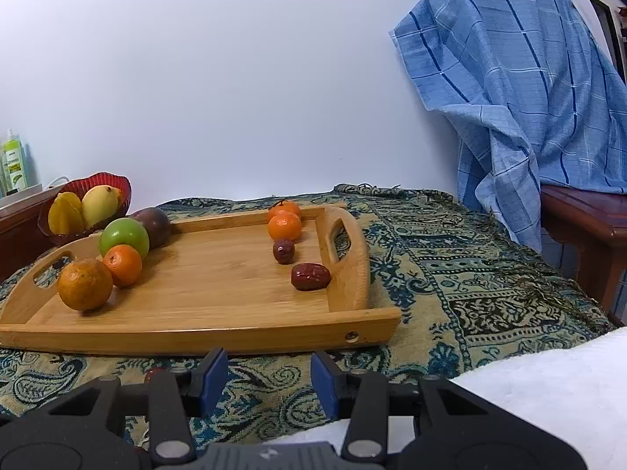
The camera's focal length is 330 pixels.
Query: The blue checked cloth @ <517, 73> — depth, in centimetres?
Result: I'd say 43.8 cm.
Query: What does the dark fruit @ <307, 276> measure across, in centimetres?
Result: The dark fruit @ <307, 276>: about 2.1 cm.
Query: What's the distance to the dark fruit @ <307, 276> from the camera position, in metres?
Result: 0.254 m, roughly.
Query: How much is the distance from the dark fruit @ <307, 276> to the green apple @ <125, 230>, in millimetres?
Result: Roughly 201 mm in a straight line.
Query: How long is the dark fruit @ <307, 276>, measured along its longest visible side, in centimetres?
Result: That's around 3.1 cm.
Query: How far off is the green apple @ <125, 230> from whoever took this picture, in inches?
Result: Depth: 12.7 in.
